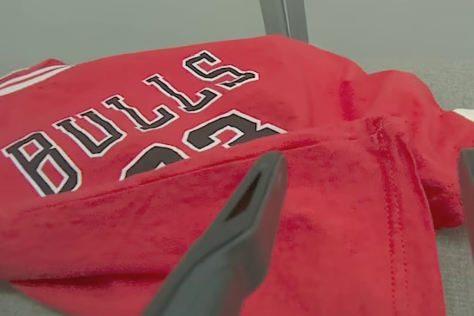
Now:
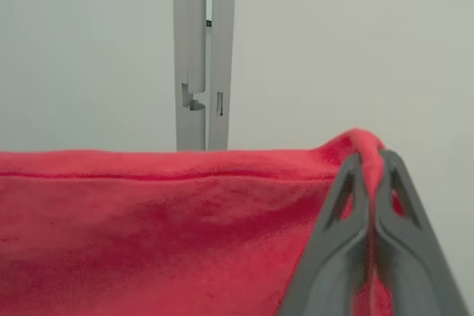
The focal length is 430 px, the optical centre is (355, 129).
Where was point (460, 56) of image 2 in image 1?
out of view
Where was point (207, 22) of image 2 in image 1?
out of view
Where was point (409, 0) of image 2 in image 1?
out of view
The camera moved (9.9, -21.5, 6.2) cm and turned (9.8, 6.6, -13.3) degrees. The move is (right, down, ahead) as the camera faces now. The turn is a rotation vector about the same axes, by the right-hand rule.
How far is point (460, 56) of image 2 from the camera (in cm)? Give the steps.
Match in image 1: out of view, so can't triangulate
Depth ≈ 53.0 cm
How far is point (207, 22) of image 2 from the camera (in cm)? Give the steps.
Match in image 1: out of view, so can't triangulate
Depth ≈ 55.6 cm
